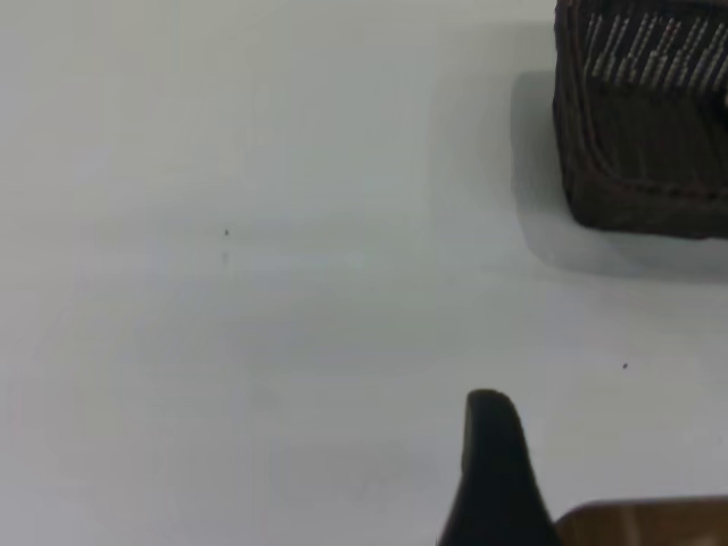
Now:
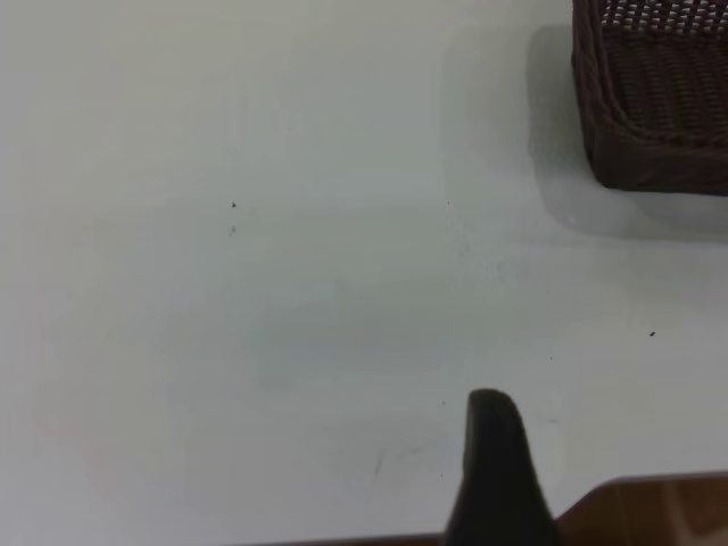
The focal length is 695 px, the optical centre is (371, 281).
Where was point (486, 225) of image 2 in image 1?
[470, 257]
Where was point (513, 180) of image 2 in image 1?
[496, 215]
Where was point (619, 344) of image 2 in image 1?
[593, 375]
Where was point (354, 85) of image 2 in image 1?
[346, 116]
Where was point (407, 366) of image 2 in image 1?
[394, 390]
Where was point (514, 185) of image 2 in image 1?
[497, 220]
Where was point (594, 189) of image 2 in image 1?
[571, 227]
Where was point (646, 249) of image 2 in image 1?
[619, 286]
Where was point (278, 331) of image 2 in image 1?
[269, 351]
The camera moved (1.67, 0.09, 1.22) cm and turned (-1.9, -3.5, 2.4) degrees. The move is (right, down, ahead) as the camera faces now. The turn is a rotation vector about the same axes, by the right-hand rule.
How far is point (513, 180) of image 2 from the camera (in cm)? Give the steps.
Same point in image 1: (496, 215)
Lens distortion: small
Corrected for the turn = (496, 215) rotated by (1.9, 3.5, -2.4) degrees = (538, 184)
Disparity in x = 538 - 513 = 25 px
Pixels from centre = 538 - 371 = 167 px
Depth = (focal length * move right - pixels from centre * move ahead) / disparity = (695 * 1.67 - 167 * 1.22) / 25 = (1160.65 - 203.74) / 25 = 956.91 / 25 = 38.3 cm
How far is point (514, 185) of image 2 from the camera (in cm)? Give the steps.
Same point in image 1: (497, 220)
Lens distortion: small
Corrected for the turn = (497, 220) rotated by (1.9, 3.5, -2.4) degrees = (539, 190)
Disparity in x = 539 - 514 = 25 px
Pixels from centre = 539 - 371 = 168 px
Depth = (focal length * move right - pixels from centre * move ahead) / disparity = (695 * 1.67 - 168 * 1.22) / 25 = (1160.65 - 204.96) / 25 = 955.69 / 25 = 38.2 cm
